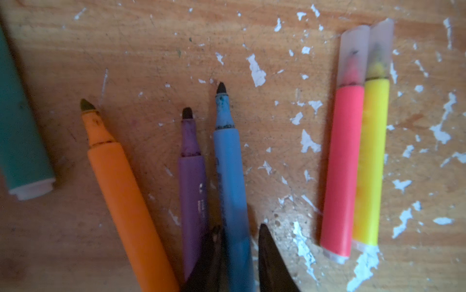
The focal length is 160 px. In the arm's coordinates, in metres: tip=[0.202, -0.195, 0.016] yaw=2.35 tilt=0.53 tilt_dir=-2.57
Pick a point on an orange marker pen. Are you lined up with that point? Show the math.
Orange marker pen: pixel (131, 218)
Where the gripper would land: (235, 235)
Error right in the image ≈ -0.055 m
Error up in the image ≈ 0.012 m
Image right, in the arm's axes = (cos(yaw), sin(yaw)) = (cos(2.35), sin(2.35)) = (-0.703, 0.711)
Image up, in the arm's axes = (-sin(yaw), cos(yaw)) = (-0.711, -0.703)
Move = error right * image right + error up * image up = -0.055 * (-0.703, 0.711) + 0.012 * (-0.711, -0.703) = (0.030, -0.048) m
New position = tip + move = (0.202, -0.195) + (0.030, -0.048) = (0.232, -0.243) m
Length of the move = sqrt(0.030^2 + (-0.048)^2) = 0.057 m
Lined up (within 0.02 m)? 0.057 >= 0.02, so no
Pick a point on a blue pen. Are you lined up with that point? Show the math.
Blue pen: pixel (232, 190)
Where the gripper would land: (235, 235)
Error right in the image ≈ -0.003 m
Error up in the image ≈ 0.025 m
Image right, in the arm's axes = (cos(yaw), sin(yaw)) = (cos(2.35), sin(2.35)) = (-0.703, 0.711)
Image up, in the arm's axes = (-sin(yaw), cos(yaw)) = (-0.711, -0.703)
Move = error right * image right + error up * image up = -0.003 * (-0.703, 0.711) + 0.025 * (-0.711, -0.703) = (-0.016, -0.020) m
New position = tip + move = (0.202, -0.195) + (-0.016, -0.020) = (0.186, -0.215) m
Length of the move = sqrt((-0.016)^2 + (-0.020)^2) = 0.026 m
Lined up (within 0.02 m)? 0.026 >= 0.02, so no
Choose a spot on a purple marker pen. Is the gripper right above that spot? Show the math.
Purple marker pen: pixel (193, 187)
Where the gripper would land: (235, 235)
Error right in the image ≈ -0.023 m
Error up in the image ≈ 0.026 m
Image right, in the arm's axes = (cos(yaw), sin(yaw)) = (cos(2.35), sin(2.35)) = (-0.703, 0.711)
Image up, in the arm's axes = (-sin(yaw), cos(yaw)) = (-0.711, -0.703)
Move = error right * image right + error up * image up = -0.023 * (-0.703, 0.711) + 0.026 * (-0.711, -0.703) = (-0.002, -0.035) m
New position = tip + move = (0.202, -0.195) + (-0.002, -0.035) = (0.200, -0.230) m
Length of the move = sqrt((-0.002)^2 + (-0.035)^2) = 0.035 m
Lined up (within 0.02 m)? 0.035 >= 0.02, so no
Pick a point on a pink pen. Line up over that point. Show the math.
Pink pen: pixel (340, 191)
Where the gripper would land: (235, 235)
Error right in the image ≈ 0.062 m
Error up in the image ≈ 0.022 m
Image right, in the arm's axes = (cos(yaw), sin(yaw)) = (cos(2.35), sin(2.35)) = (-0.703, 0.711)
Image up, in the arm's axes = (-sin(yaw), cos(yaw)) = (-0.711, -0.703)
Move = error right * image right + error up * image up = 0.062 * (-0.703, 0.711) + 0.022 * (-0.711, -0.703) = (-0.059, 0.029) m
New position = tip + move = (0.202, -0.195) + (-0.059, 0.029) = (0.143, -0.166) m
Length of the move = sqrt((-0.059)^2 + 0.029^2) = 0.066 m
Already lined up (within 0.02 m)? 0.066 >= 0.02, so no
